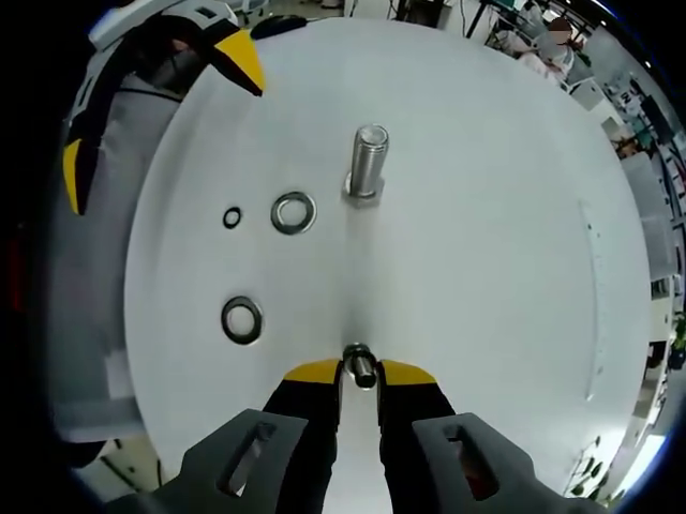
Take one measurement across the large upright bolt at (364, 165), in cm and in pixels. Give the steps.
Physical size ≈ 1.8 cm
Edges: (351, 162), (381, 169)
Apparent size = sqrt((381 - 351)^2 + (169 - 162)^2) = 31 px
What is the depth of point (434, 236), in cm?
16.7
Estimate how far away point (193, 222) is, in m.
0.16
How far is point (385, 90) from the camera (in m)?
0.20
